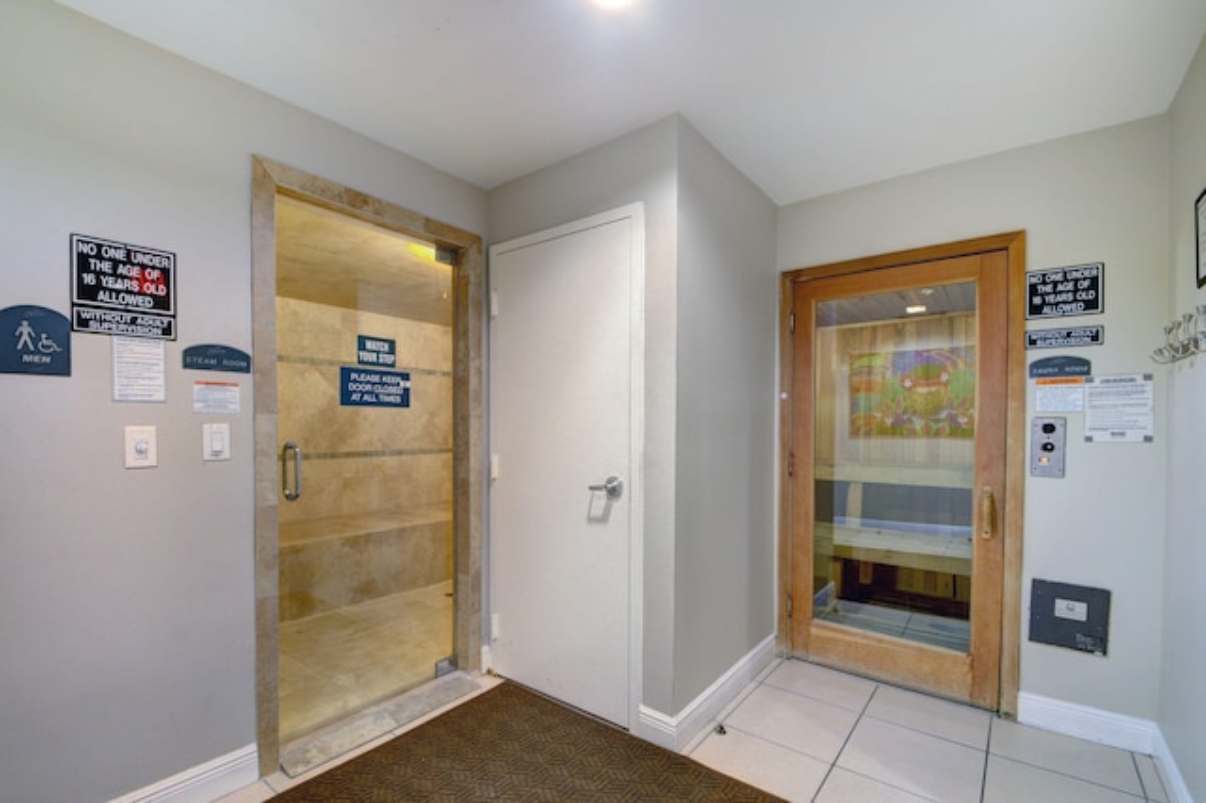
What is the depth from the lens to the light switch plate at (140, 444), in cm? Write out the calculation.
Opposite edges: (140, 426), (140, 468)
Physical size across the view ≈ 14.3 cm
Size in the image = 468 − 426 = 42 px
Focal length ≈ 520 px
Distance = focal length × physical size / size in the image = 520 × 14.3 / 42 = 177.0 cm
